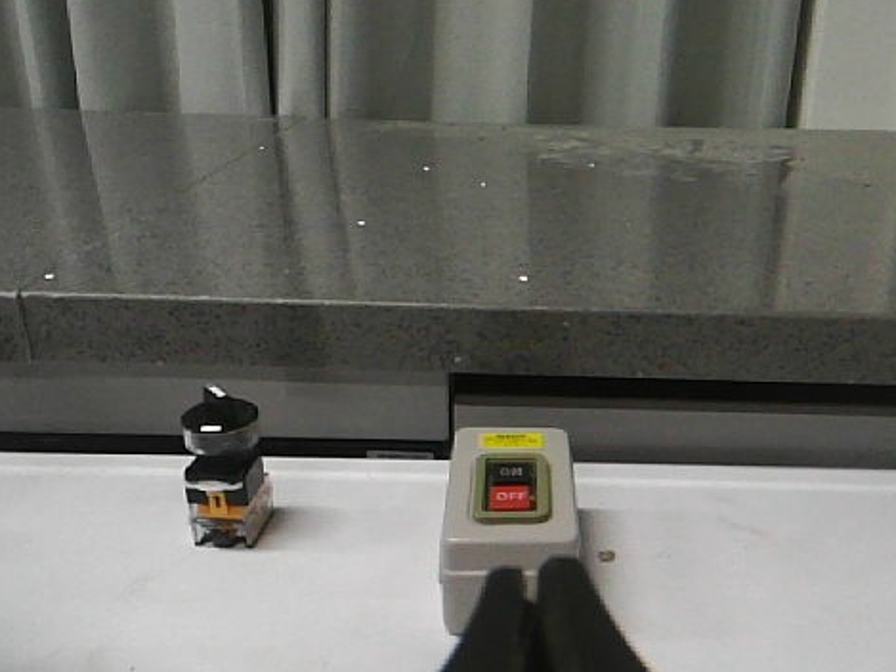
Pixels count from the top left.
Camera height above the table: 0.262 m
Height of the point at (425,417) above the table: 0.023 m
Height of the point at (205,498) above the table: 0.029 m
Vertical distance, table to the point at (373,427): 0.016 m
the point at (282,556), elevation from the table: 0.000 m
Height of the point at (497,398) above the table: 0.037 m
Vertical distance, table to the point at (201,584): 0.000 m
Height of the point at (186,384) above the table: 0.042 m
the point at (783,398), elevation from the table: 0.040 m
